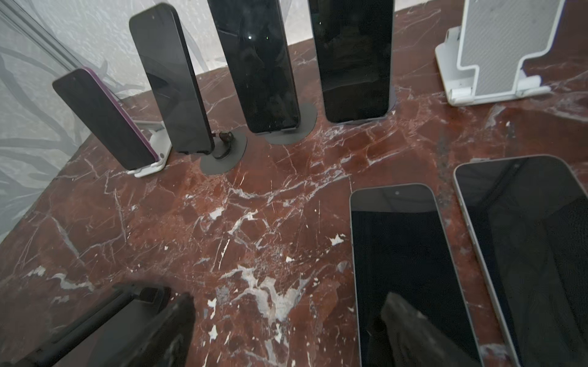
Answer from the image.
Prompt: Seen in this image, does the purple-edged phone located at column 105, row 121 lie left or right of the gripper?
(A) right
(B) left
Response: (B) left

Prompt: Which sideways move, left or right, gets the gripper away from the empty white stand located at column 496, row 50?
(A) left
(B) right
Response: (A) left

Prompt: As seen in the frame, should the empty white stand located at column 496, row 50 be carried up or down to reach the purple-edged phone located at column 105, row 121?
(A) up
(B) down
Response: (B) down

Prompt: Relative to the camera, is the empty white stand located at column 496, row 50 closer or farther than the purple-edged phone located at column 105, row 121?
(A) farther
(B) closer
Response: (B) closer

